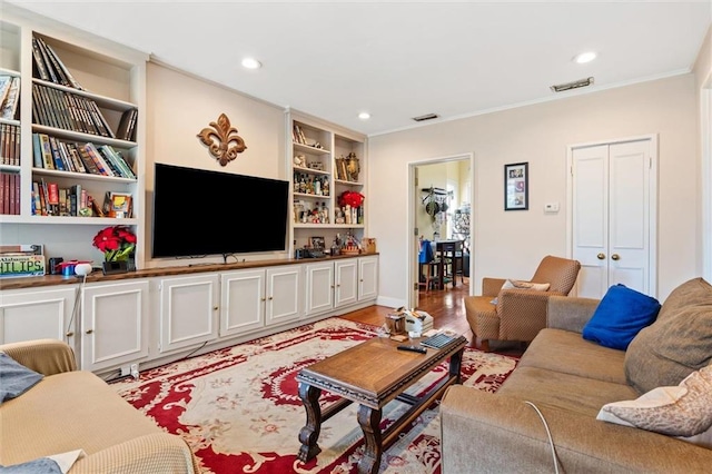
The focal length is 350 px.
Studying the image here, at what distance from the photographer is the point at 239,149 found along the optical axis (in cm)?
384

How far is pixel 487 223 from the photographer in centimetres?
435

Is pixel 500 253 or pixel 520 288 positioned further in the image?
pixel 500 253

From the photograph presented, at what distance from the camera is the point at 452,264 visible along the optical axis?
743 centimetres

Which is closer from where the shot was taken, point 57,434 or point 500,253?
point 57,434

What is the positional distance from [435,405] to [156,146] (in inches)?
126

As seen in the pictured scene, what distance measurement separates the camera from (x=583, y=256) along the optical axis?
3.73 m

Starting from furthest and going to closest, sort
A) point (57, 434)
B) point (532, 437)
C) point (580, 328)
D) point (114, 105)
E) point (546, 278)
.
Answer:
point (546, 278) → point (114, 105) → point (580, 328) → point (57, 434) → point (532, 437)

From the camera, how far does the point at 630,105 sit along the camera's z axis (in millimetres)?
3461

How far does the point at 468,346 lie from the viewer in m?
3.47

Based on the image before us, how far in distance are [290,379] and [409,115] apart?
347 cm

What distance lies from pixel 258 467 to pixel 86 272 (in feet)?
5.98

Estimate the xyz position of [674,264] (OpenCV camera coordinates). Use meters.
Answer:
(2.99, 0.26, 3.27)

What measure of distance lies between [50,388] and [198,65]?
9.14 feet

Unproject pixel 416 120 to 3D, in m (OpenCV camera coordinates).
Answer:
(0.83, -1.59, 4.75)

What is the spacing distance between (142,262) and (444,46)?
310 cm

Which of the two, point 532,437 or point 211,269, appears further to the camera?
point 211,269

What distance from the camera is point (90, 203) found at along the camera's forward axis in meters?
2.78

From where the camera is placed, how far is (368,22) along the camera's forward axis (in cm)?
249

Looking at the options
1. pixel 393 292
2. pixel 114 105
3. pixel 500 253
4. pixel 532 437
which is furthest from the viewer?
pixel 393 292

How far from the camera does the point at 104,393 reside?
154cm

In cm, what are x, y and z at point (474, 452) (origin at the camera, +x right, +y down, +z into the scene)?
(36, 65, 106)

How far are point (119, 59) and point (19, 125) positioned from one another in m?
0.91
